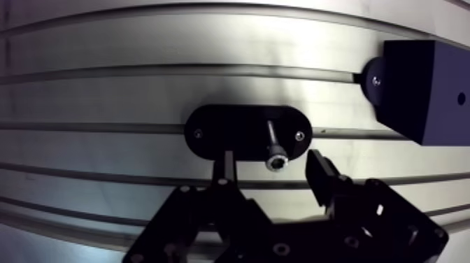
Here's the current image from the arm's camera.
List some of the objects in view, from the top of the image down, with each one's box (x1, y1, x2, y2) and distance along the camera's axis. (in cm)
1. dark blue box: [376, 41, 470, 145], 14.7 cm
2. black oval plate: [359, 57, 385, 107], 19.8 cm
3. black oval plate: [185, 105, 313, 162], 20.9 cm
4. silver metal bolt: [265, 120, 289, 172], 17.6 cm

